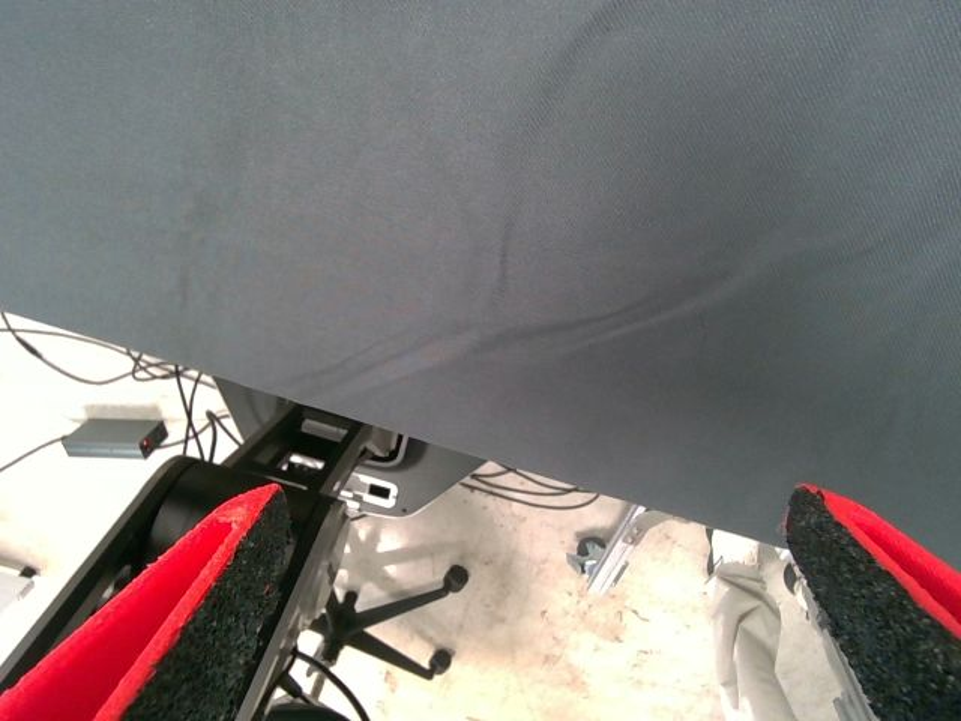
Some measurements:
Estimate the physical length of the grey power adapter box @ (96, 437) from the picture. It comes to about 24cm.
